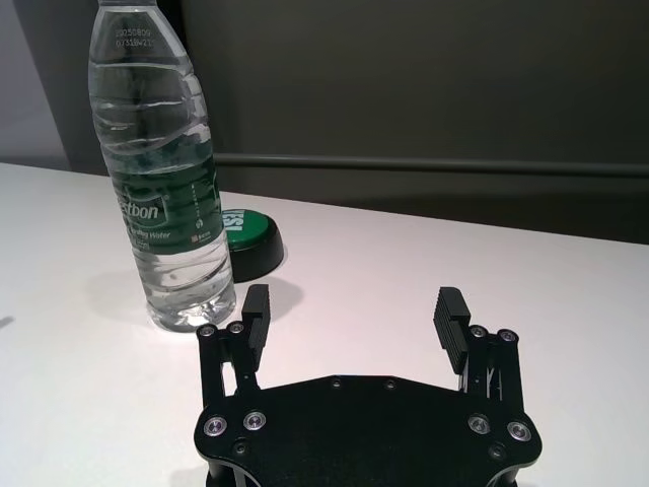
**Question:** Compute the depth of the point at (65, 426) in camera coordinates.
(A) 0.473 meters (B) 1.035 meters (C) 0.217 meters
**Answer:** C

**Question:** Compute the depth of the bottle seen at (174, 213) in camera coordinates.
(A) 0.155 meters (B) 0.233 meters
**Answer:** B

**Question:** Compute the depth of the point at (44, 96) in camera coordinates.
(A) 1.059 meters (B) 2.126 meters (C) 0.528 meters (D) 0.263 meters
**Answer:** C

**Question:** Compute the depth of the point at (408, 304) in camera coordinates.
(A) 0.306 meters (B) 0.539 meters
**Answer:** A

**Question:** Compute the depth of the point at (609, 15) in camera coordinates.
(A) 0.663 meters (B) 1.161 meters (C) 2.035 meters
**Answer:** A

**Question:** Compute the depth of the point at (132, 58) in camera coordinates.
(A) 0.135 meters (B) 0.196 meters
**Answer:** B

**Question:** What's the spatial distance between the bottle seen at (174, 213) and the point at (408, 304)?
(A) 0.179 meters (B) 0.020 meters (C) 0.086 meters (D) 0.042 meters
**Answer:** A

